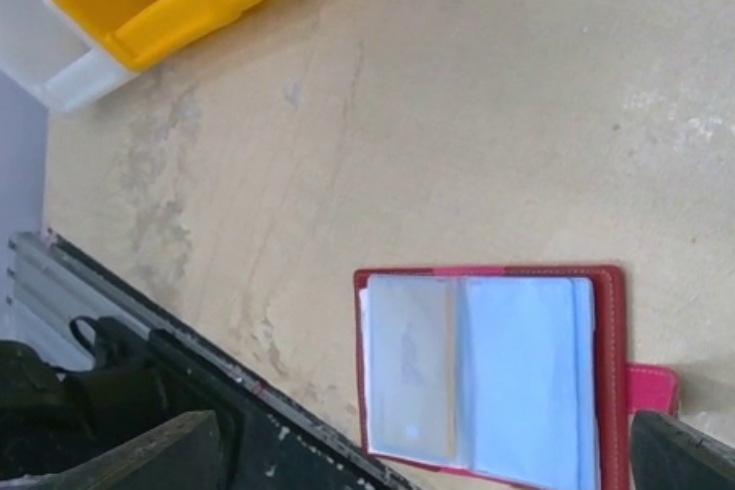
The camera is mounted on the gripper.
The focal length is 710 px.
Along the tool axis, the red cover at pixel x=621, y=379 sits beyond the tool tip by 0.097m.
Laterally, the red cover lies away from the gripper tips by 0.081m to the right.
